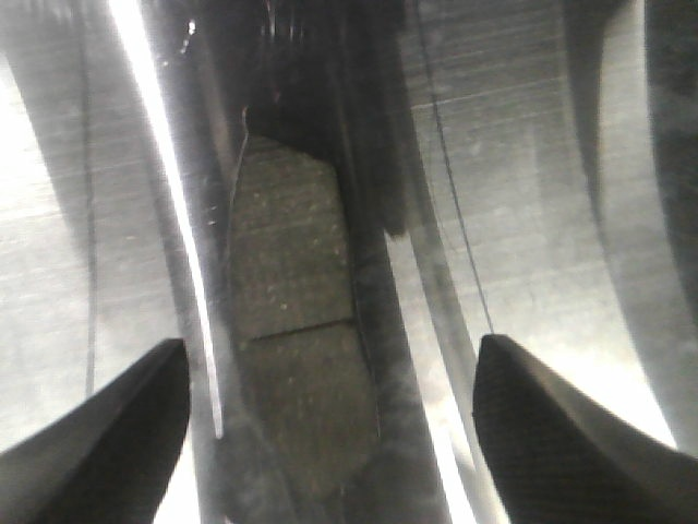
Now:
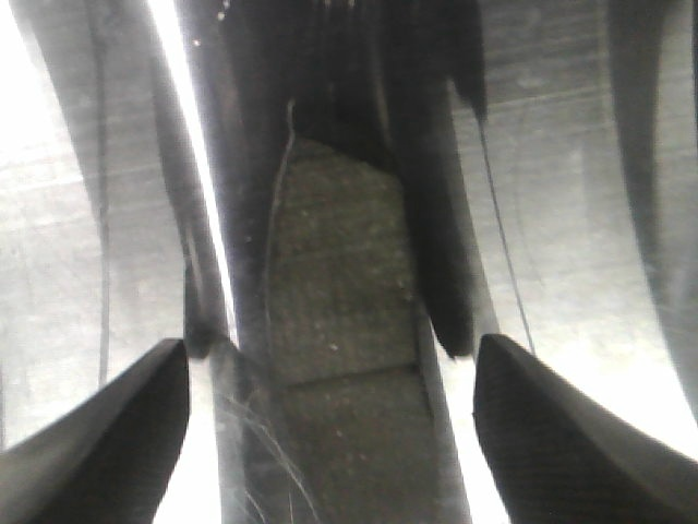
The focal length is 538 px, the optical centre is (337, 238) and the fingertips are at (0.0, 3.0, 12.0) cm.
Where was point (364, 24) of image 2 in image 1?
[303, 45]
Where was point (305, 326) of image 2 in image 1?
[260, 290]
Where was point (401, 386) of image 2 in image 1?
[341, 338]
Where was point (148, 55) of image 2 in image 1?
[123, 73]
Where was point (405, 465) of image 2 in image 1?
[346, 406]
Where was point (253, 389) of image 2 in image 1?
[219, 352]
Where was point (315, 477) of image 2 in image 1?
[271, 422]
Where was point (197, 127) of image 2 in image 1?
[166, 131]
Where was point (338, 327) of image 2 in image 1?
[287, 290]
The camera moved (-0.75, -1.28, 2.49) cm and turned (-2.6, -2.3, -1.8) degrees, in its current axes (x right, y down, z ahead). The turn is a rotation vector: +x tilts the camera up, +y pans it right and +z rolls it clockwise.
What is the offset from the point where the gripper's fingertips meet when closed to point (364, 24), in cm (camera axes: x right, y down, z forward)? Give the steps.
Same point in image 1: (303, 45)
Lens distortion: small
Corrected for the turn = (303, 45) rotated by (2.6, 2.3, 1.8) degrees = (331, 17)
Disparity in x = 331 - 364 = -33 px
Pixels from centre = 331 - 337 = -6 px
Depth = (focal length * move right - pixels from centre * move ahead) / disparity = (538 * (-0.75) - (-6) * 2.49) / (-33) = (-403.5 - (-14.94)) / (-33) = -388.56 / (-33) = 11.8 cm
Right of the camera = (x - centre x) * depth / focal length = (364 - 337) * 11.8 / 538 = 0.6 cm
Down from the camera = (y - centre y) * depth / focal length = (24 - 238) * 11.8 / 538 = -4.7 cm
From the fingertips = (right, down, depth) - fingertips = (0.6, -4.7, 11.8) - (0.0, 3.0, 12.0) = (0.6, -7.7, -0.2) cm
If I closed now, would that point be between the fingertips? no
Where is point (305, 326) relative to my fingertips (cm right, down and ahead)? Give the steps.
Same point in image 1: (260, 290)
Lens distortion: small
Corrected for the turn = (260, 290) rotated by (2.6, 2.3, 1.8) degrees = (281, 263)
Disparity in y = 263 - 326 = -63 px
Pixels from centre = 263 - 238 = 25 px
Depth = (focal length * move down - pixels from centre * move ahead) / disparity = (538 * (-1.28) - 25 * 2.49) / (-63) = (-688.64 - 62.25) / (-63) = -750.89 / (-63) = 11.9 cm
Right of the camera = (x - centre x) * depth / focal length = (305 - 337) * 11.9 / 538 = -0.7 cm
Down from the camera = (y - centre y) * depth / focal length = (326 - 238) * 11.9 / 538 = 1.9 cm
From the fingertips = (right, down, depth) - fingertips = (-0.7, 1.9, 11.9) - (0.0, 3.0, 12.0) = (-0.7, -1.1, -0.1) cm
If I closed now, would that point be between the fingertips? maybe
